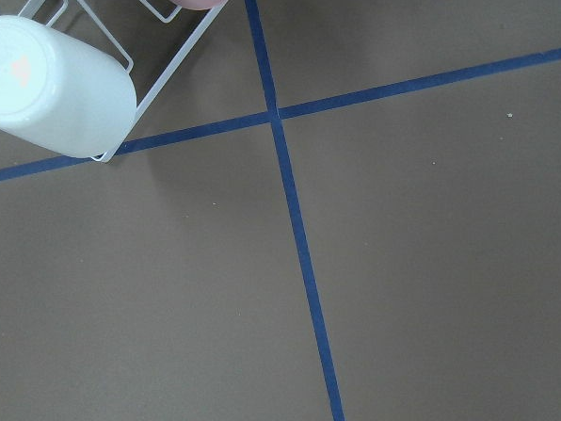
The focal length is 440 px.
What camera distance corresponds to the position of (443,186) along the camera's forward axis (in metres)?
0.379

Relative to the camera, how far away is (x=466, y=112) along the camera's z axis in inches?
14.83

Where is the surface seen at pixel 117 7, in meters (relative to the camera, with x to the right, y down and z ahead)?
(-0.142, -0.177, 0.384)

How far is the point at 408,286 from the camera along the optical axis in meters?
0.383

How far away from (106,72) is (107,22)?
147 millimetres

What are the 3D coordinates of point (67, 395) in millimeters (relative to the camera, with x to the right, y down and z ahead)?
(-192, 167, 396)

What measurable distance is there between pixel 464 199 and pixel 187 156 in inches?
9.63

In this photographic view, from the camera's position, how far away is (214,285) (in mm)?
389

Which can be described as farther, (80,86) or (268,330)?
(268,330)

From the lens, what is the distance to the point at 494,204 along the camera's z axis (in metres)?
0.378

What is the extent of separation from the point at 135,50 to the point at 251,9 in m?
0.108

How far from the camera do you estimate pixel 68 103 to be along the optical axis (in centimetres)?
23.5

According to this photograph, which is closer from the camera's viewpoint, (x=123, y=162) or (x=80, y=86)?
(x=80, y=86)

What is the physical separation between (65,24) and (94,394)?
0.330 m

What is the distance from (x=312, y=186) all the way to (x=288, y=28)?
138 mm

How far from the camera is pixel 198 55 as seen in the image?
38.3cm

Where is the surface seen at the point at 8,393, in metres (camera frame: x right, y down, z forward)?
(-0.247, 0.166, 0.398)

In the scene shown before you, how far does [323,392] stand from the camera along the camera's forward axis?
388mm

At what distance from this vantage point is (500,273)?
1.246 feet

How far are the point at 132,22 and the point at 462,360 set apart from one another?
1.360ft

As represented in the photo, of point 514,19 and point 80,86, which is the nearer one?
point 80,86
